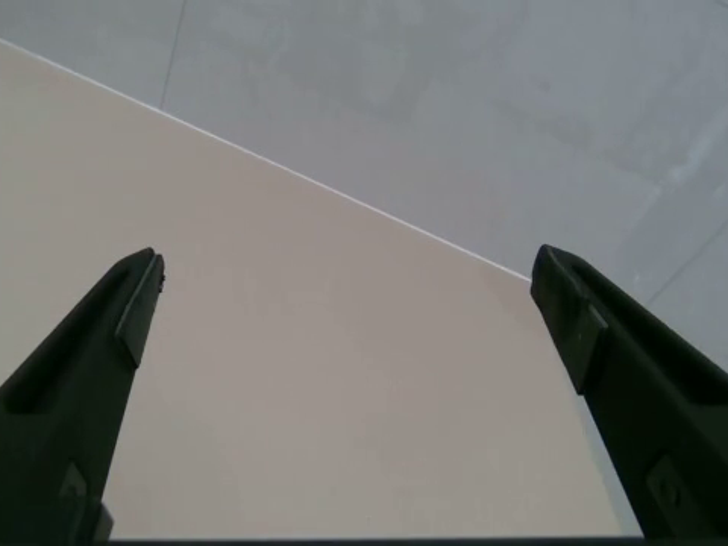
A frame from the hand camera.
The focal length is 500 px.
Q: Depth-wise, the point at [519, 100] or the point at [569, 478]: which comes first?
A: the point at [569, 478]
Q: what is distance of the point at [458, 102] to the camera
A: approximately 67.5 centimeters
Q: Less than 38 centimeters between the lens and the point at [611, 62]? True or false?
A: false
